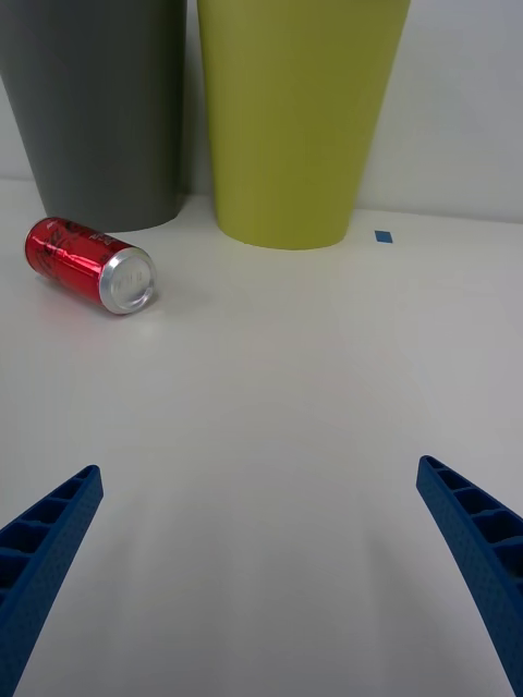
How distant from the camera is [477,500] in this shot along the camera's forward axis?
12.2 centimetres

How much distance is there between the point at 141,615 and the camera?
0.163m

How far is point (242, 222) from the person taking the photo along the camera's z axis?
17.91 inches

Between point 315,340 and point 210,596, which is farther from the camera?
point 315,340

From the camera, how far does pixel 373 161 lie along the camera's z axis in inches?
22.16

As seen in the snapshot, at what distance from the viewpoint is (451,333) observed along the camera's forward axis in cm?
34.3

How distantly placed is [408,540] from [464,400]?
0.390 feet

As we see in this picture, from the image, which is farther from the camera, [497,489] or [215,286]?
[215,286]

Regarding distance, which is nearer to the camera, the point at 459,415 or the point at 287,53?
the point at 459,415

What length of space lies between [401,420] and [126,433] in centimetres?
16.1

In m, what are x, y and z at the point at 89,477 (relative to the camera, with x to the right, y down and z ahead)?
(-0.055, 0.041, 0.137)

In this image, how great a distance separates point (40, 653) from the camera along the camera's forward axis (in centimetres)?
15.1

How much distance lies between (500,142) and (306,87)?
0.321 meters

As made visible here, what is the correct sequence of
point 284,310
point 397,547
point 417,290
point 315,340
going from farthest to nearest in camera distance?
1. point 417,290
2. point 284,310
3. point 315,340
4. point 397,547

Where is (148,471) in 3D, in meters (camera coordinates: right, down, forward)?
(-0.057, 0.062, 0.218)

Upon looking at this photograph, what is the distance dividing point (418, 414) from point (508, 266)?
11.63 inches

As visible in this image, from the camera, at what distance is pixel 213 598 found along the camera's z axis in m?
0.169

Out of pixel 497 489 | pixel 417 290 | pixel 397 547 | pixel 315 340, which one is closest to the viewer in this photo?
pixel 397 547

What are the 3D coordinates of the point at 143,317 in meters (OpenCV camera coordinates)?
(-0.091, -0.025, 0.335)

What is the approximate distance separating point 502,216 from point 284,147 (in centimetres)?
37.3

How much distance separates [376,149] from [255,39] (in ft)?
0.855

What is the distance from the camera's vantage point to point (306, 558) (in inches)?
7.29

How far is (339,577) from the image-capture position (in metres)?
0.179
